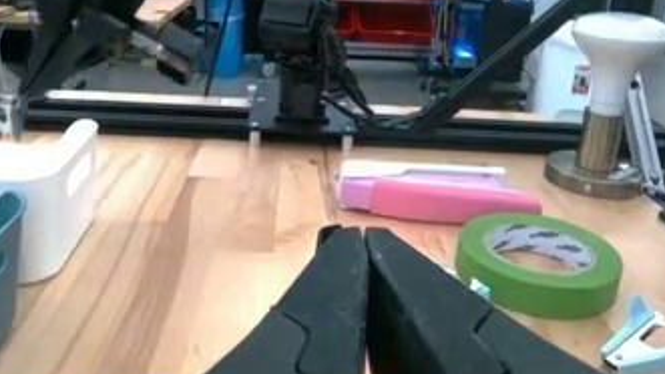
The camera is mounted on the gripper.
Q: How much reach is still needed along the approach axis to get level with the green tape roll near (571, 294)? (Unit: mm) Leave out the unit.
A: 286
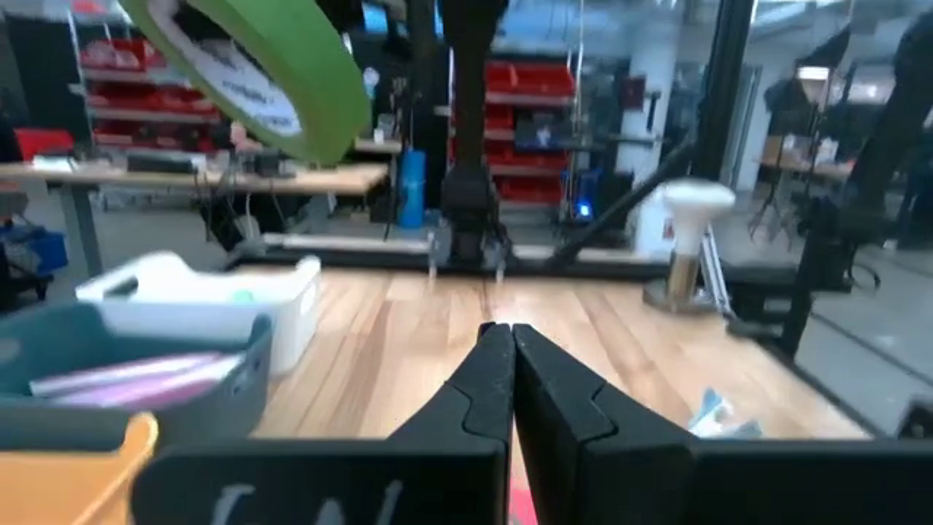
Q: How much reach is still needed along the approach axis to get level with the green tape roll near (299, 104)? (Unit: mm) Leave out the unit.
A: 112
